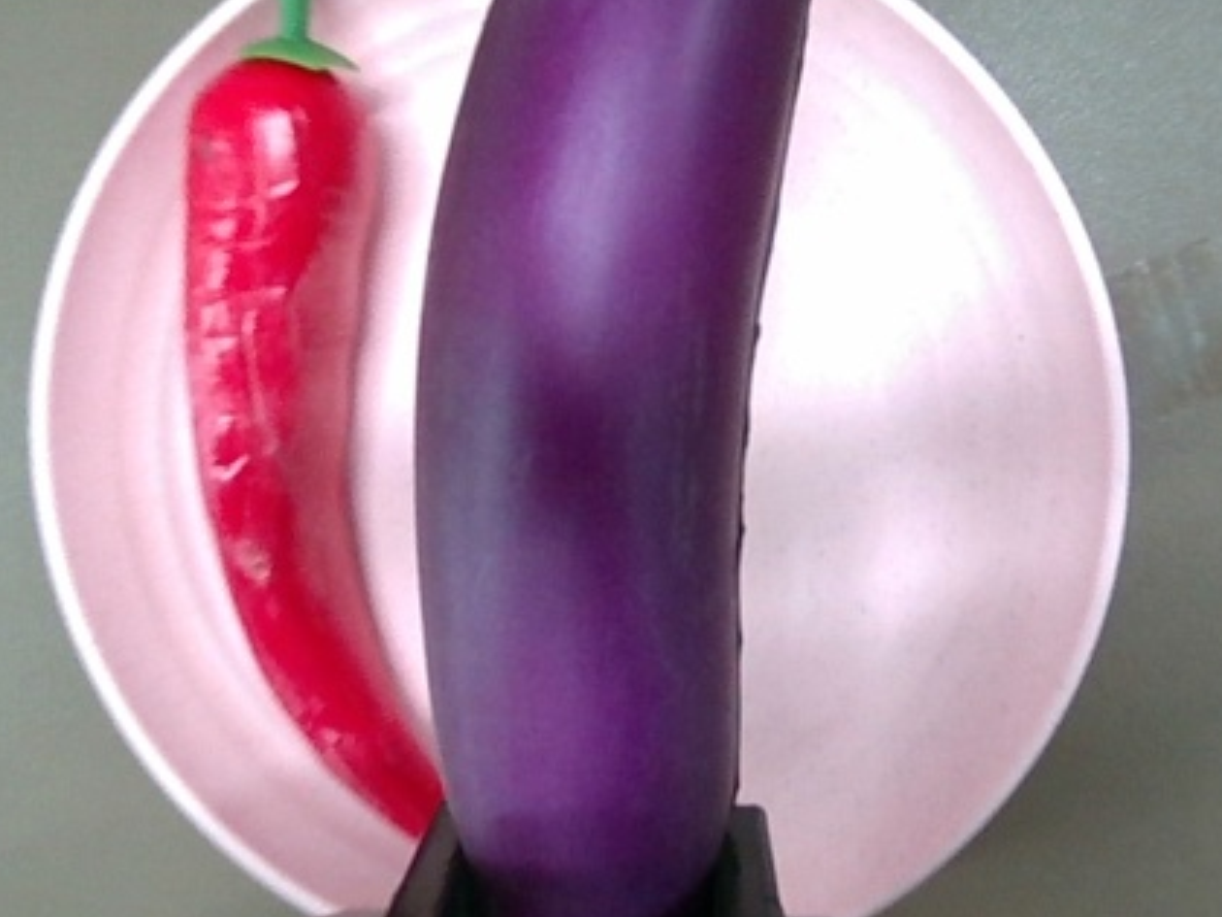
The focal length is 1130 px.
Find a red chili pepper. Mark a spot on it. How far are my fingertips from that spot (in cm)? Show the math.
Where the fingertips would meet: at (598, 867), depth ≈ 16.4 cm
Red chili pepper: at (283, 193), depth ≈ 18.9 cm
Ahead = object depth - fingertip depth = 18.9 - 16.4 = 2.5 cm
Right of the fingertips ≈ -5.5 cm
Down from the fingertips ≈ -10.4 cm
Distance = sqrt(ahead^2 + right^2 + down^2) = sqrt(2.5^2 + (-5.5)^2 + (-10.4)^2) = 12.0 cm
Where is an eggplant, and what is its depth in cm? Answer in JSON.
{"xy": [606, 216], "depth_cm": 9.6}
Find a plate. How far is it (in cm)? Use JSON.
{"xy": [935, 470], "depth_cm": 20.7}
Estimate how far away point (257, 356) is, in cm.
19.3
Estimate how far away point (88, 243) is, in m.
0.20
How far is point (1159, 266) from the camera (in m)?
0.20
